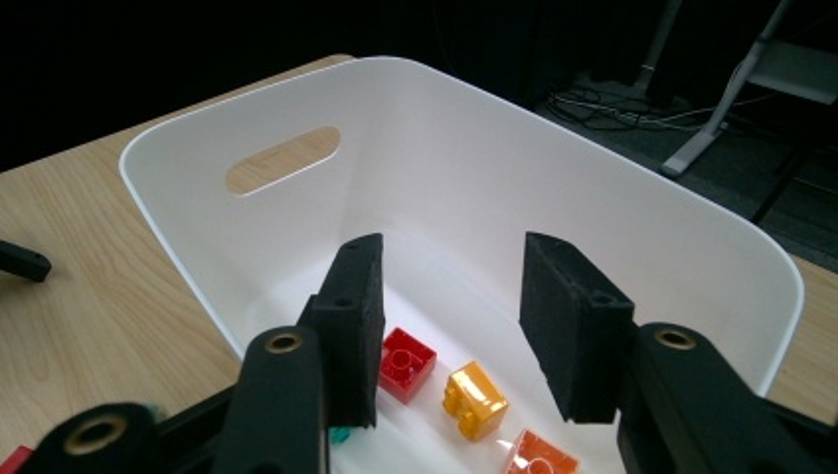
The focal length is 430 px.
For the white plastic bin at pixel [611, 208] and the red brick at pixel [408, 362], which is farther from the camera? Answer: Comparing the white plastic bin at pixel [611, 208] with the red brick at pixel [408, 362], the object at greater depth is the red brick.
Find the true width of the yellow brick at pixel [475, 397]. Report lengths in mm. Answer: The real-world width of the yellow brick at pixel [475, 397] is close to 39 mm.
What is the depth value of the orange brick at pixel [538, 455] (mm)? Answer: In this image, the depth of the orange brick at pixel [538, 455] is roughly 226 mm.
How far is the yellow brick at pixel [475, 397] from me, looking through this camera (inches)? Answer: The distance from the camera to the yellow brick at pixel [475, 397] is 9.3 in.
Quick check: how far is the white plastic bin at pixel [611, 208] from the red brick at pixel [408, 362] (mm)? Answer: The straight-line distance between the white plastic bin at pixel [611, 208] and the red brick at pixel [408, 362] is 143 mm.
